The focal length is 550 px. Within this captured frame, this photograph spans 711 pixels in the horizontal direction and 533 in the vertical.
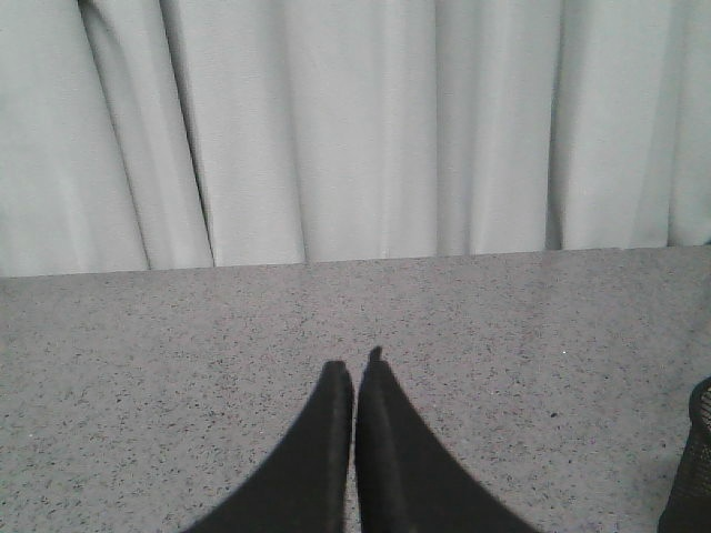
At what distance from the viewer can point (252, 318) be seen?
532mm

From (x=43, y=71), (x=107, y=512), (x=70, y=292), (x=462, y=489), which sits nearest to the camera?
(x=462, y=489)

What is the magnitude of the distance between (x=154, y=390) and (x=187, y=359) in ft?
0.140

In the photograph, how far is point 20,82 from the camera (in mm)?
542

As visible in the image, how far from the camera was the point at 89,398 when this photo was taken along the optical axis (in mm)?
432

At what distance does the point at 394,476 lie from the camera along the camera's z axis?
0.073 m

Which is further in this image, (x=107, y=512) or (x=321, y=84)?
(x=321, y=84)

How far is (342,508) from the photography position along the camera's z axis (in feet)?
0.213

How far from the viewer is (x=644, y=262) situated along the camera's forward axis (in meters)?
0.631

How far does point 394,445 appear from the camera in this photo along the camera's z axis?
0.080 meters

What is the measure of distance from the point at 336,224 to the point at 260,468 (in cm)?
57.5

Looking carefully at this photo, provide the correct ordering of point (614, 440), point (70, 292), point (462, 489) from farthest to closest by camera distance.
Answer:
point (70, 292), point (614, 440), point (462, 489)

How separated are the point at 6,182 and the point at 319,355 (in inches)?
15.43

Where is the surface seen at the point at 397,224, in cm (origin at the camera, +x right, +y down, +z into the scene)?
(4.7, -2.2, 62.5)

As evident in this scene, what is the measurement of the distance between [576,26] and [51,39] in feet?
1.706

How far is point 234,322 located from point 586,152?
1.394 feet

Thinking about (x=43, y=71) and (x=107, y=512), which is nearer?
(x=107, y=512)

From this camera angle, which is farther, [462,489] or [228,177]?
[228,177]

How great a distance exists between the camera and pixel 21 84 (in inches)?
21.37

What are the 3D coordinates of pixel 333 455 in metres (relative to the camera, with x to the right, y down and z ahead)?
(-0.003, 0.030, 0.077)

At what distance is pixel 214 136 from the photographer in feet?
1.851

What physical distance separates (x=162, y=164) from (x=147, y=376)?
22.7 centimetres

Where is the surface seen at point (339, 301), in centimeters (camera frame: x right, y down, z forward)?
(-1.7, 5.8, 55.8)
